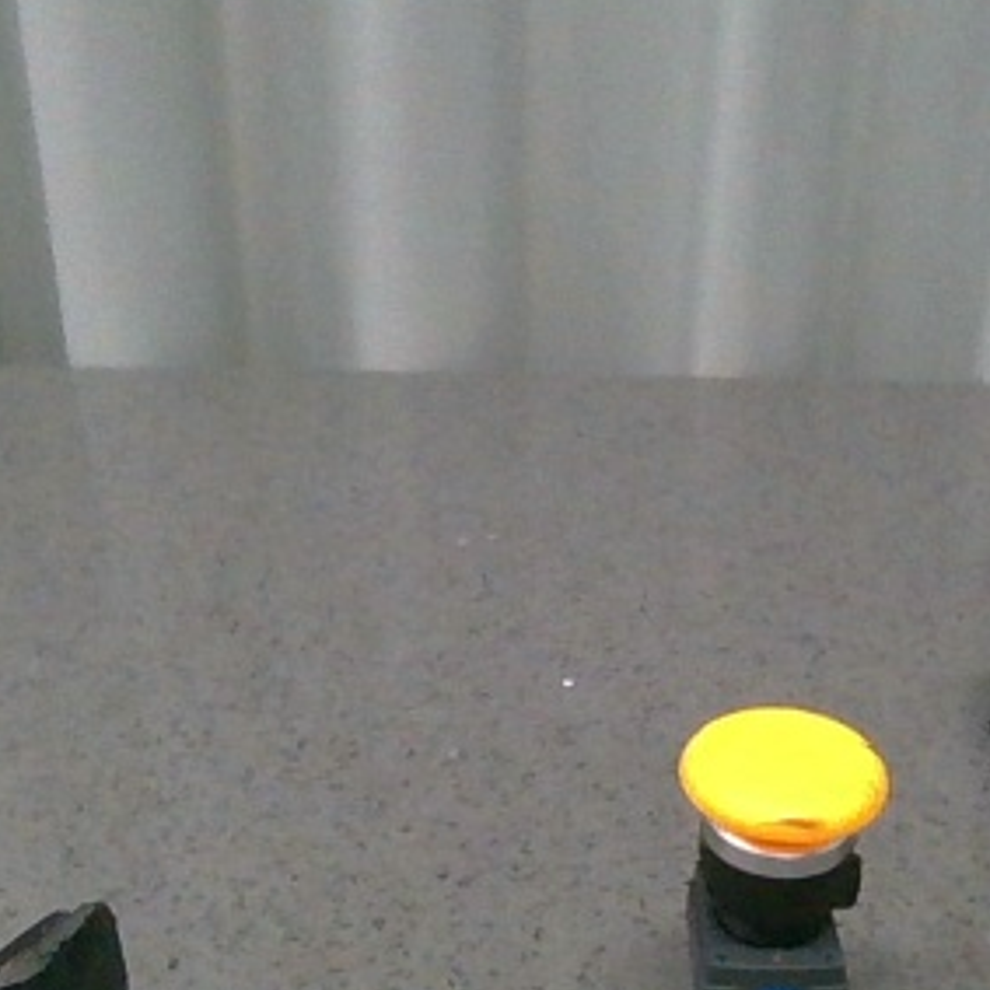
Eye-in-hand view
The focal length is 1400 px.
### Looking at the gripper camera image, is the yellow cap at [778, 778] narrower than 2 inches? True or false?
True

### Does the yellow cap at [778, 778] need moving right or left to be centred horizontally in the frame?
Left

